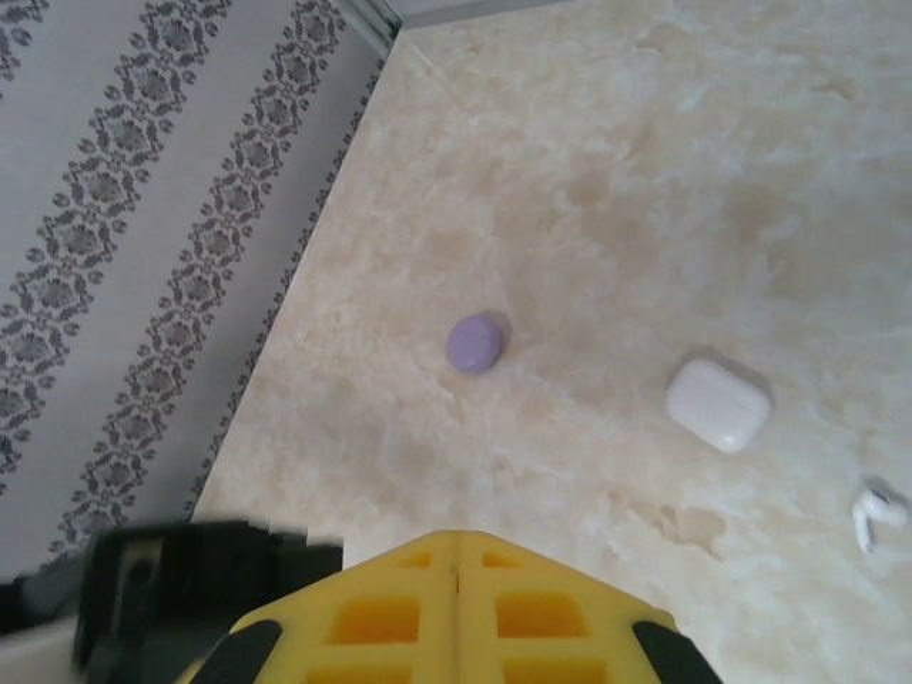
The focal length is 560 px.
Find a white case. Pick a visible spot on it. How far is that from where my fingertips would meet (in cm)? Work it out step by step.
Where the fingertips would meet: at (460, 559), depth: about 9.3 cm
White case: at (720, 402), depth: about 34.2 cm
Forward = object depth - fingertip depth = 34.2 - 9.3 = 24.9 cm
Right of the fingertips: about 16.1 cm
Down from the fingertips: about -0.2 cm
Distance = sqrt(forward^2 + right^2 + down^2) = sqrt(24.9^2 + 16.1^2 + (-0.2)^2) = 29.7 cm
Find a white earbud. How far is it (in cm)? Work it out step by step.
Position in the image: (874, 516)
Edges: (856, 533), (895, 494)
Size in pixels = sqrt((895 - 856)^2 + (533 - 494)^2) = 55 px
Physical size: about 2.9 cm
Distance = focal length * physical size / size in pixels = 560 * 2.9 / 55 = 29.5 cm
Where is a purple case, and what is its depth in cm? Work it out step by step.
Position in the image: (475, 342)
Edges: (453, 365), (495, 324)
Size in pixels = sqrt((495 - 453)^2 + (365 - 324)^2) = 59 px
Physical size: about 4.9 cm
Distance = focal length * physical size / size in pixels = 560 * 4.9 / 59 = 46.5 cm
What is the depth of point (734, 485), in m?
0.343
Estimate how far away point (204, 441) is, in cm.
72.6
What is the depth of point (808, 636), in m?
0.300
